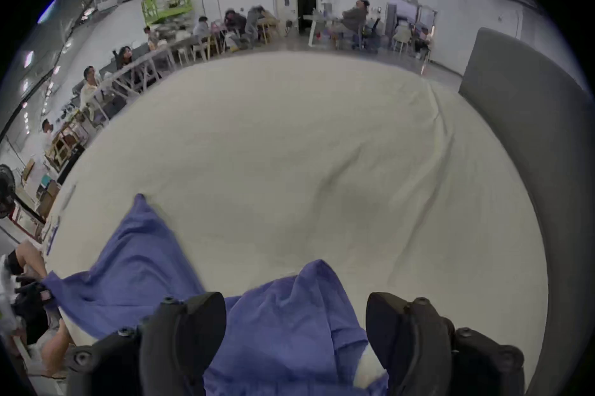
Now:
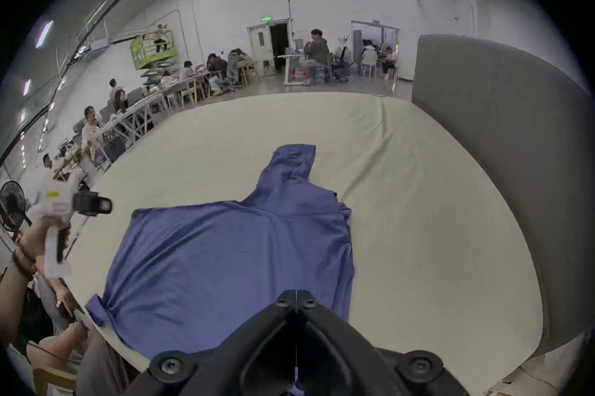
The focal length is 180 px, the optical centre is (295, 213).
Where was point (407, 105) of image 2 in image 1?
[455, 96]
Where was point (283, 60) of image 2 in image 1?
[308, 22]
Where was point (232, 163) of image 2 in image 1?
[235, 143]
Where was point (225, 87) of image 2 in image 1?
[242, 43]
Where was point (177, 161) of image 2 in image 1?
[163, 132]
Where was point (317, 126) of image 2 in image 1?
[360, 101]
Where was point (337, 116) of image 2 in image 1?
[384, 92]
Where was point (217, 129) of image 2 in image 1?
[222, 88]
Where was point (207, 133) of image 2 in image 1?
[208, 93]
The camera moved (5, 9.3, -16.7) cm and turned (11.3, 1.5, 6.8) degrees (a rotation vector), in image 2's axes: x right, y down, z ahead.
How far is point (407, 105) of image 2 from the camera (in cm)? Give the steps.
In image 1: (455, 96)
Lens distortion: too large to triangulate
Depth ≈ 84.3 cm
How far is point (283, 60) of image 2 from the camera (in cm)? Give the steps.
In image 1: (308, 22)
Lens distortion: too large to triangulate
Depth ≈ 508.5 cm
